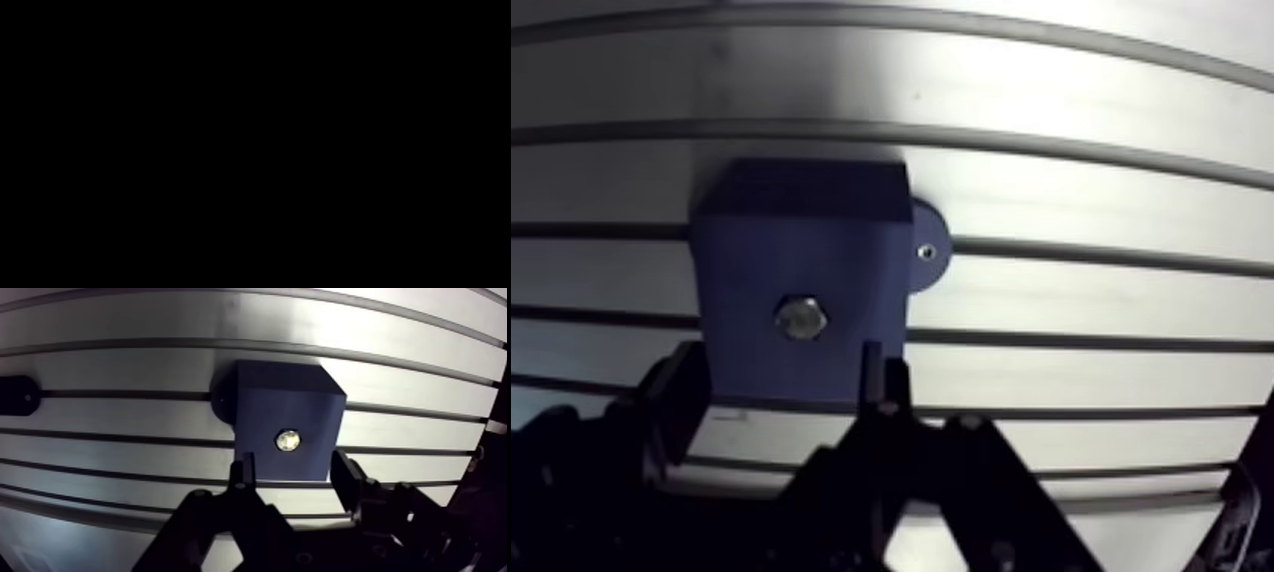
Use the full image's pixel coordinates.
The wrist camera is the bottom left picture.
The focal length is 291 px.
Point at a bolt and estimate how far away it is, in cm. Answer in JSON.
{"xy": [288, 440], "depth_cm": 20.2}
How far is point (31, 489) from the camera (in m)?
0.328
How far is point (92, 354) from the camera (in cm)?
23.8
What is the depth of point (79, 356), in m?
0.238
